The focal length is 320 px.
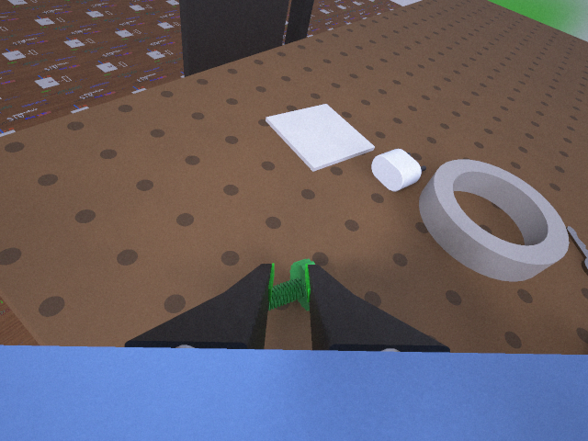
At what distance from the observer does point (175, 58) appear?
7.033 ft

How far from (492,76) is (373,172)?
0.362 metres

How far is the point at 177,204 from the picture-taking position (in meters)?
0.218

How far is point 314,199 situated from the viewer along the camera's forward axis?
0.810ft

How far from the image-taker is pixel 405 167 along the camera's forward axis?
0.258m

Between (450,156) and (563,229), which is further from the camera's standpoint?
(450,156)

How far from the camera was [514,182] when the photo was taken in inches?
10.77

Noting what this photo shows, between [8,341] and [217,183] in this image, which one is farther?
[8,341]

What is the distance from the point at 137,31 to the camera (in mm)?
2268

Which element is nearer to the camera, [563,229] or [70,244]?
[70,244]

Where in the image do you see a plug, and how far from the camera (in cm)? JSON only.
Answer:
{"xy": [396, 169], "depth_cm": 25.7}

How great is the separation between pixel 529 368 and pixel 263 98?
320mm

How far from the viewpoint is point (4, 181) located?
20.3cm

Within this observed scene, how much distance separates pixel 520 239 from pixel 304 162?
0.625 ft

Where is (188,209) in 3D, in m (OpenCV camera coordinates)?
(-0.072, -0.008, 0.218)

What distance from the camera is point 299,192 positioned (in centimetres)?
24.9

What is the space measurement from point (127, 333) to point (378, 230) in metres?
0.174

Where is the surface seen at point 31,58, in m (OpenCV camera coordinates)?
(-1.498, -0.926, 1.830)

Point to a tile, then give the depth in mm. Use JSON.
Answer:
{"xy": [319, 136], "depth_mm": 294}
